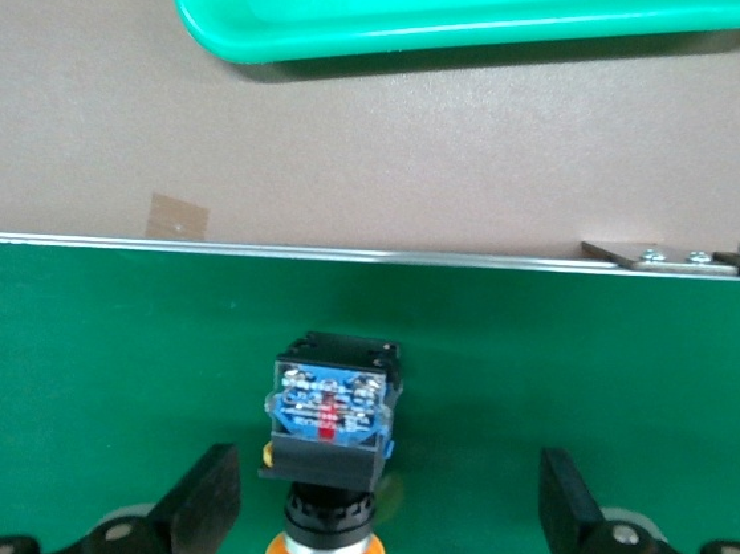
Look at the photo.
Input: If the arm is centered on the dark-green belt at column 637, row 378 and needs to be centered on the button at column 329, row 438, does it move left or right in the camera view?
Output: Left.
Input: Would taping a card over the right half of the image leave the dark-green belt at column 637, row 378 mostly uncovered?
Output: No.
